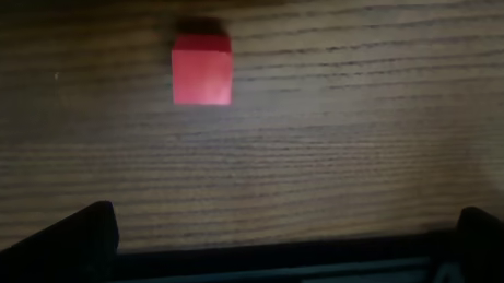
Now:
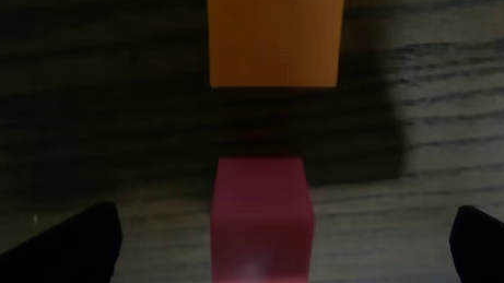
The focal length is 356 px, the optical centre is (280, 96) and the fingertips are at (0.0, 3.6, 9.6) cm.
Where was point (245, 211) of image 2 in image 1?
[192, 49]
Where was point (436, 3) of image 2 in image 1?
out of view
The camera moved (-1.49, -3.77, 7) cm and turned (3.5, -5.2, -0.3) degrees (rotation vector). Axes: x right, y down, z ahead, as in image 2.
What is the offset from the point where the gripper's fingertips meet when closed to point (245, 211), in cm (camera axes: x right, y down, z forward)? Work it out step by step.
Same point in image 1: (192, 49)
Lens distortion: small
With the camera's turn undone = (192, 49) rotated by (-3.5, 5.2, 0.3) degrees = (226, 71)
Disparity in y = 71 - 211 = -140 px
Pixels from centre = 71 - 96 = -25 px
Depth = (focal length × move down - pixels from centre × move ahead) / disparity = (356 × (-3.77) - (-25) × 7) / (-140) = (-1342.12 - (-175)) / (-140) = -1167.12 / (-140) = 8.3 cm
Right of the camera = (x - centre x) × depth / focal length = (245 - 280) × 8.3 / 356 = -0.8 cm
Down from the camera = (y - centre y) × depth / focal length = (211 - 96) × 8.3 / 356 = 2.7 cm
Offset = (right, down, depth) - fingertips = (-0.8, 2.7, 8.3) - (0.0, 3.6, 9.6) = (-0.8, -0.9, -1.3) cm
Between the fingers? maybe
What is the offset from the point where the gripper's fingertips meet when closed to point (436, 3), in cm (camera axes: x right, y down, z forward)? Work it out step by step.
Same point in image 1: out of view, so can't triangulate
Estimated depth ≈ 9.4 cm
Right of the camera = (x - centre x) × depth / focal length = (436 - 280) × 9.4 / 356 = 4.1 cm
Down from the camera = (y - centre y) × depth / focal length = (3 - 96) × 9.4 / 356 = -2.5 cm
Offset = (right, down, depth) - fingertips = (4.1, -2.5, 9.4) - (0.0, 3.6, 9.6) = (4.1, -6.1, -0.2) cm
Between the fingers? no
